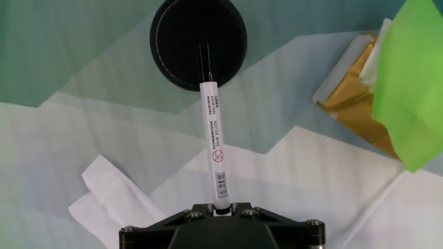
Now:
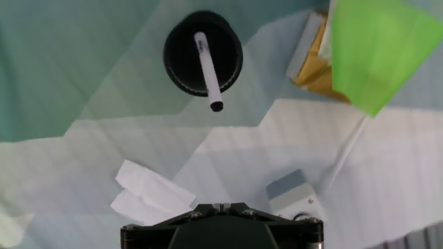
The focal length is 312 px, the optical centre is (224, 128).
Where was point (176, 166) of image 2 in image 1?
[157, 179]
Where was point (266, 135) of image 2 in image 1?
[273, 168]
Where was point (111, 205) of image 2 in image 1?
[69, 208]
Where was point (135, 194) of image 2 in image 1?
[99, 200]
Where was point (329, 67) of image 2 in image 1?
[370, 94]
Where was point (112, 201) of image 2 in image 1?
[71, 203]
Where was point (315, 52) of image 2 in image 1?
[356, 73]
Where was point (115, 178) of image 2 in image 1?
[82, 175]
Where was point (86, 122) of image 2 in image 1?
[67, 99]
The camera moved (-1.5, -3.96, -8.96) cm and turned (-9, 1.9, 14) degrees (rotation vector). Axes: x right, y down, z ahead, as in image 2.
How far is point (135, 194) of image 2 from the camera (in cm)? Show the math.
In image 1: (99, 200)
Lens distortion: small
Without the rotation = (99, 200) rotated by (9, -1.9, -14) degrees = (106, 179)
Disparity in x = 106 - 135 = -29 px
Pixels from centre = 106 - 224 = -118 px
Depth = (focal length * move right - pixels from centre * move ahead) / disparity = (312 * (-1.5) - (-118) * (-8.96)) / (-29) = (-468 - 1057.28) / (-29) = -1525.28 / (-29) = 52.6 cm
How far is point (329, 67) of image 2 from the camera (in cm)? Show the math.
In image 1: (370, 94)
Lens distortion: small
Without the rotation = (370, 94) rotated by (9, -1.9, -14) degrees = (344, 10)
Disparity in y = 10 - 67 = -57 px
Pixels from centre = 10 - 128 = -118 px
Depth = (focal length * move down - pixels from centre * move ahead) / disparity = (312 * (-3.96) - (-118) * (-8.96)) / (-57) = (-1235.52 - 1057.28) / (-57) = -2292.8 / (-57) = 40.2 cm
